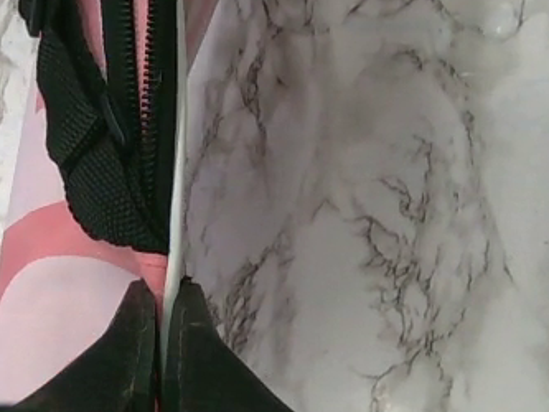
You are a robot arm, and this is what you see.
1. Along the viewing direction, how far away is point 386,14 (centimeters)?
40.9 cm.
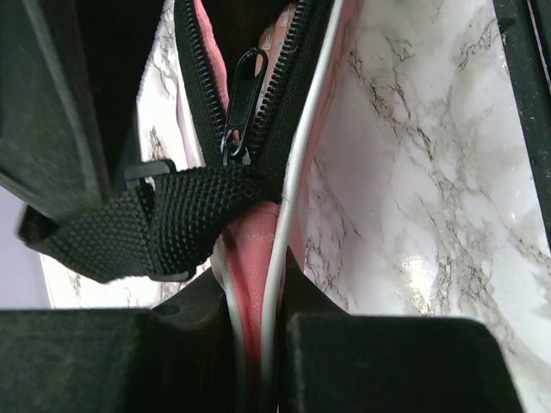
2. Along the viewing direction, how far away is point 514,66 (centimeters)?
25.6 cm.
